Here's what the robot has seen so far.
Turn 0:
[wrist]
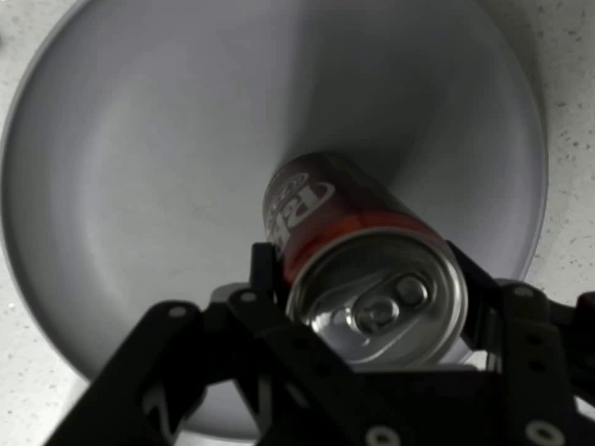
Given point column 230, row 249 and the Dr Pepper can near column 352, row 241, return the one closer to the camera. The Dr Pepper can near column 352, row 241.
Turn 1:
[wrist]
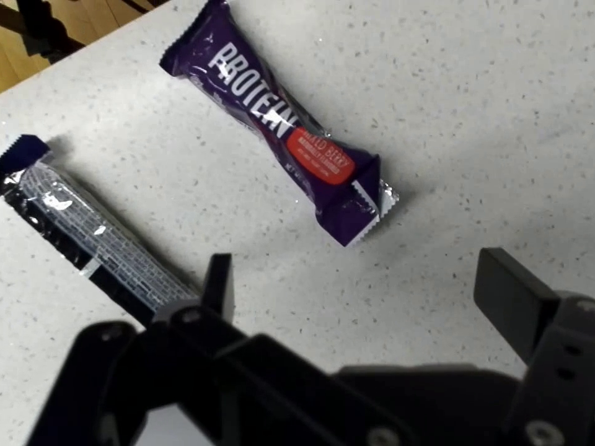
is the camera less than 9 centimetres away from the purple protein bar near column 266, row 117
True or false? False.
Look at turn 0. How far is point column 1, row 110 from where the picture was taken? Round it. 20 centimetres.
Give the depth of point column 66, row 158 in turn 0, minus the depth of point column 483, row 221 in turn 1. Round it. -7 centimetres.
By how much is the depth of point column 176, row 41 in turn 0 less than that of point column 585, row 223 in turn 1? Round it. 7 centimetres.
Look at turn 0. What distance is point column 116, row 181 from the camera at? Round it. 21 centimetres.
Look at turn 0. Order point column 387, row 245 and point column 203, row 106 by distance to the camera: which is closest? Point column 387, row 245.
